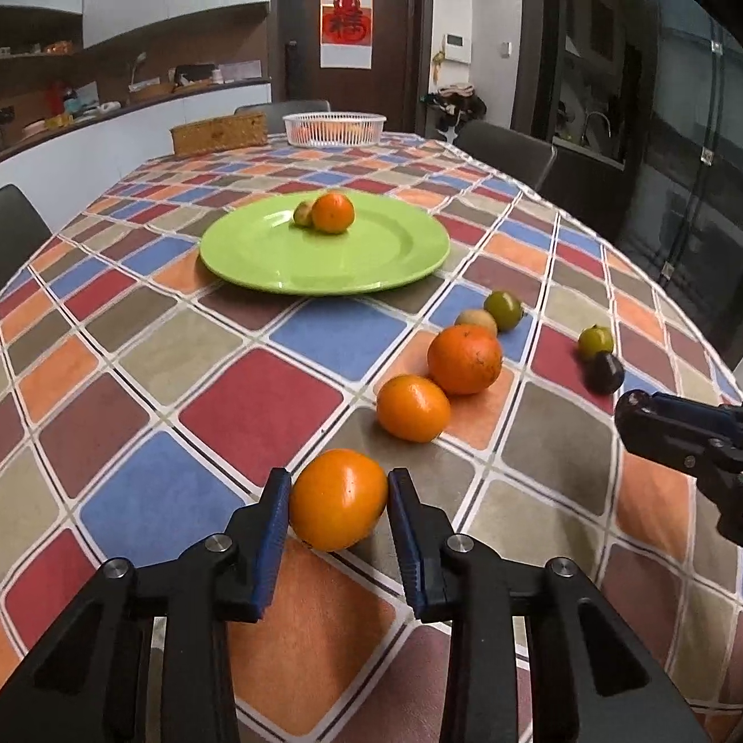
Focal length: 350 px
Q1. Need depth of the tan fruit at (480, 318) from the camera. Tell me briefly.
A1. I'd say 196 millimetres.

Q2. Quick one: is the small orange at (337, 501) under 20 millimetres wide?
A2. No

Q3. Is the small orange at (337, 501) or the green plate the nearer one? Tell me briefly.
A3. The small orange is nearer the lens.

